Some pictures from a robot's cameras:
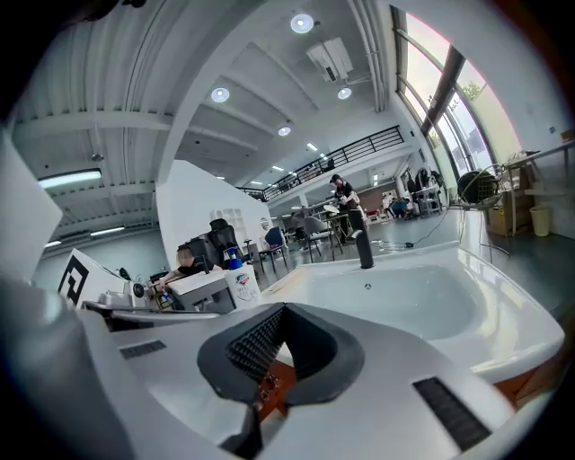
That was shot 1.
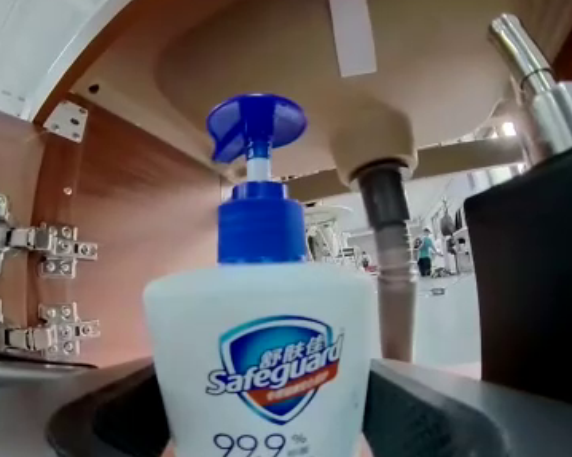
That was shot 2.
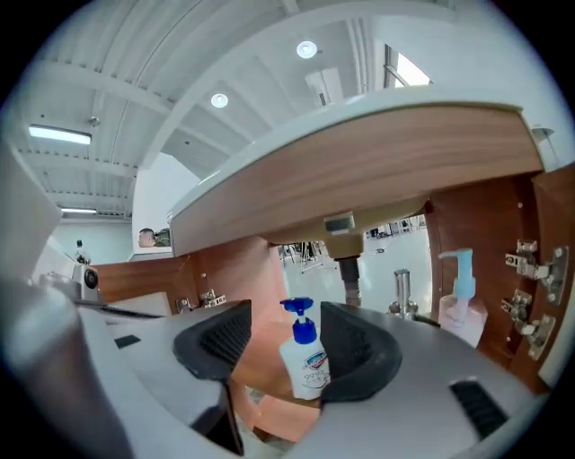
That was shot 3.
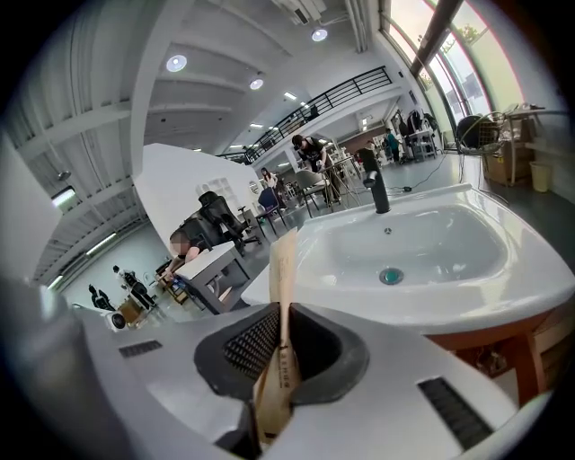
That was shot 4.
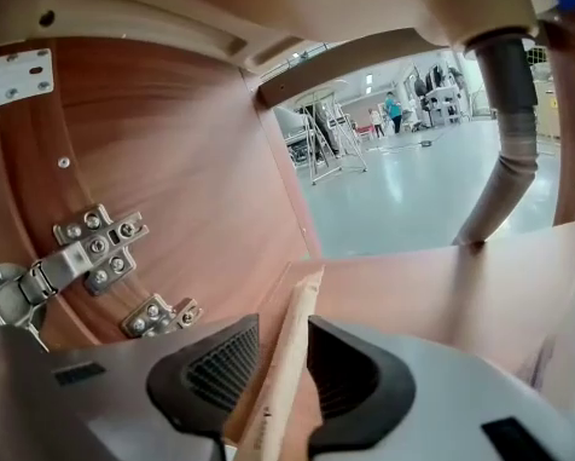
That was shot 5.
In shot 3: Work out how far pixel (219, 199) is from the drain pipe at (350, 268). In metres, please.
0.24

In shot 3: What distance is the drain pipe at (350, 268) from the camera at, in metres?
0.24

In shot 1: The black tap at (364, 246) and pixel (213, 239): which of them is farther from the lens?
pixel (213, 239)

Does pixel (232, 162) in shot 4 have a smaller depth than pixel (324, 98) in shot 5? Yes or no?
No.

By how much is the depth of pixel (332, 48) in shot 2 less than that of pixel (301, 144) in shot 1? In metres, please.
6.09

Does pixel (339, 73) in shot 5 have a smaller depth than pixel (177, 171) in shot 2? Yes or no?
Yes.

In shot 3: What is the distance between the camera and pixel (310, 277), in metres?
1.38

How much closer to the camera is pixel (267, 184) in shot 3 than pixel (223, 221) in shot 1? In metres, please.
1.86

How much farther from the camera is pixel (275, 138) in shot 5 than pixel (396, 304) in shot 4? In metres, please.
0.18

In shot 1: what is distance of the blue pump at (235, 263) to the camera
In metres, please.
0.32

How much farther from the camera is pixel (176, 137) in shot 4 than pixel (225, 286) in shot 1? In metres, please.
3.65

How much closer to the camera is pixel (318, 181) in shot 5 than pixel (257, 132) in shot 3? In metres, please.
4.05

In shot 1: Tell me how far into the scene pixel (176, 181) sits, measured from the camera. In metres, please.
2.69

